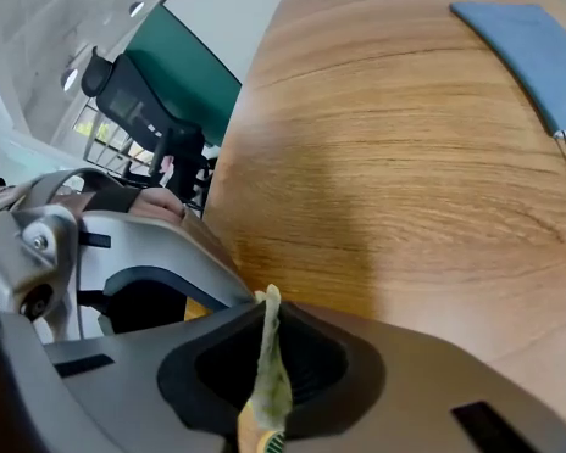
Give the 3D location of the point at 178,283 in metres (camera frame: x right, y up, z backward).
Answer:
(-0.048, -0.027, -0.077)

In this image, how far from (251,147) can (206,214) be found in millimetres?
86

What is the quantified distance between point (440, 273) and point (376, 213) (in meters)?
0.052

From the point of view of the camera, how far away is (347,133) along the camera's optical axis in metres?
0.130

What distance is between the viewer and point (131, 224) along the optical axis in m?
0.061

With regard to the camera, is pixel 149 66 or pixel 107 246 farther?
pixel 149 66

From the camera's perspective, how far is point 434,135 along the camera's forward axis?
3.84 inches

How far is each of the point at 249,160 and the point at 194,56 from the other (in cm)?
86.2

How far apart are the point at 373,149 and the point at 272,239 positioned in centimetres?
10.0

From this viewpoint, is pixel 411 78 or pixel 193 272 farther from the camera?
pixel 411 78

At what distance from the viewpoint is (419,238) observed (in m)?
0.094

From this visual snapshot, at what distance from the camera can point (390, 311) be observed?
9.4cm

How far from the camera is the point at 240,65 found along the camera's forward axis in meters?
0.589

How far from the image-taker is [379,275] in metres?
0.101

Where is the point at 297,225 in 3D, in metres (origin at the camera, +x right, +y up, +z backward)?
(0.010, 0.000, -0.134)

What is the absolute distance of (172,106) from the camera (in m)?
0.822

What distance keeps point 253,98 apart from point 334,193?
0.174 meters

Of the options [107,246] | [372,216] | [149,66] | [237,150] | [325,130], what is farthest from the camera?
[149,66]

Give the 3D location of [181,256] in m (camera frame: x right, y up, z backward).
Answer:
(-0.045, -0.014, -0.075)

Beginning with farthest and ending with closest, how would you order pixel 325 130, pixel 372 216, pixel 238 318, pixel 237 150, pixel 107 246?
pixel 237 150
pixel 325 130
pixel 372 216
pixel 238 318
pixel 107 246

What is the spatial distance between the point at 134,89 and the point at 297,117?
1.054 m

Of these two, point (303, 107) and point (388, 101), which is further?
point (303, 107)

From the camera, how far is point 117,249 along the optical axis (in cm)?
6.0
